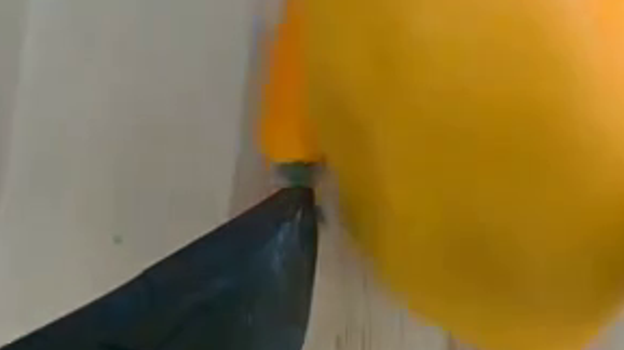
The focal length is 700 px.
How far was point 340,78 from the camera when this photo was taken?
0.108 m

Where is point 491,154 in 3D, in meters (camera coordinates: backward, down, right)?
(-0.097, -0.003, 0.025)

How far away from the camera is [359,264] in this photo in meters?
0.142

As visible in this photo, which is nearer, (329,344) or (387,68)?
(387,68)

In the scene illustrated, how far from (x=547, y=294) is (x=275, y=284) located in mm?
39

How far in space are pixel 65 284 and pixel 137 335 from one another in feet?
0.289

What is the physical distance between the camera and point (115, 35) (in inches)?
5.82

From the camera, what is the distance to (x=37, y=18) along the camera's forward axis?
0.492 ft

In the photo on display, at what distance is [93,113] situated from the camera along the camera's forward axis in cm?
14.9

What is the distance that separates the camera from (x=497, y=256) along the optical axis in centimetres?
9.9

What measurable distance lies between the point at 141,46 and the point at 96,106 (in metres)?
0.015

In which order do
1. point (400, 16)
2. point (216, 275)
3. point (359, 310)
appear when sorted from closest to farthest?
point (216, 275) → point (400, 16) → point (359, 310)

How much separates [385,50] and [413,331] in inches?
2.51

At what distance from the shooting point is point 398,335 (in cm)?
14.1

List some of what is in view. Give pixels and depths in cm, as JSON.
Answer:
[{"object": "yellow lemon", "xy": [482, 115], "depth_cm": 9.6}]

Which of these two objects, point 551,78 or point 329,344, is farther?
point 329,344

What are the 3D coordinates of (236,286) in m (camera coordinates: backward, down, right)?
(-0.078, 0.011, -0.007)

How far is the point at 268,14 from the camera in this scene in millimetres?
144
